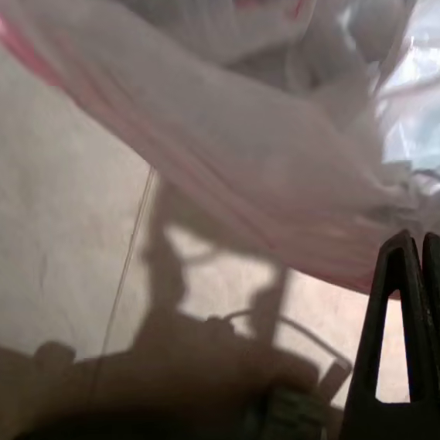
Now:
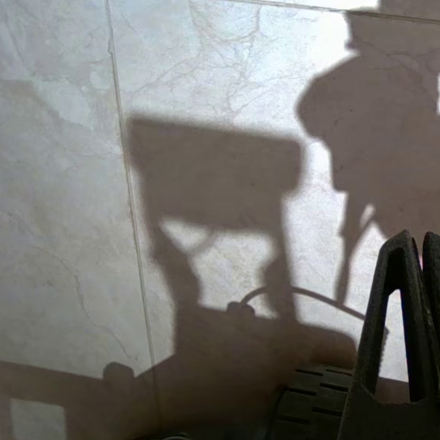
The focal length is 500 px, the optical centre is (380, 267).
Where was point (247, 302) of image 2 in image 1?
[230, 319]
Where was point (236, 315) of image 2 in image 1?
[213, 327]
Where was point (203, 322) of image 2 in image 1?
[176, 325]
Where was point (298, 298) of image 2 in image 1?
[282, 325]
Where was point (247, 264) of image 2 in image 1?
[243, 287]
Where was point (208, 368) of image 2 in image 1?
[163, 367]
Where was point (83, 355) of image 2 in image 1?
[20, 329]
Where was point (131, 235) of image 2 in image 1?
[129, 232]
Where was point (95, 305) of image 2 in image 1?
[57, 285]
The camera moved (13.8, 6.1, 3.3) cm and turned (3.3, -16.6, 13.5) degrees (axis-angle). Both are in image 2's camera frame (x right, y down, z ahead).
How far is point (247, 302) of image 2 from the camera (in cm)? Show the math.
In image 1: (230, 319)
Lens distortion: small
Corrected for the turn = (230, 319) rotated by (-3.3, 16.6, -13.5) degrees = (396, 362)
Parallax in x = 396 − 247 = 149 px
Pixels from centre = 396 − 380 = 16 px
Depth = (focal length × move right − pixels from centre × move ahead) / parallax = (500 × 13.8 − 16 × 3.3) / 149 = (6900 − 52.8) / 149 = 6847.2 / 149 = 46.0 cm
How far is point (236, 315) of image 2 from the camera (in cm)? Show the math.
In image 1: (213, 327)
Lens distortion: small
Corrected for the turn = (213, 327) rotated by (-3.3, 16.6, -13.5) degrees = (383, 372)
Parallax in x = 383 − 236 = 147 px
Pixels from centre = 383 − 380 = 3 px
Depth = (focal length × move right − pixels from centre × move ahead) / parallax = (500 × 13.8 − 3 × 3.3) / 147 = (6900 − 9.9) / 147 = 6890.1 / 147 = 46.9 cm
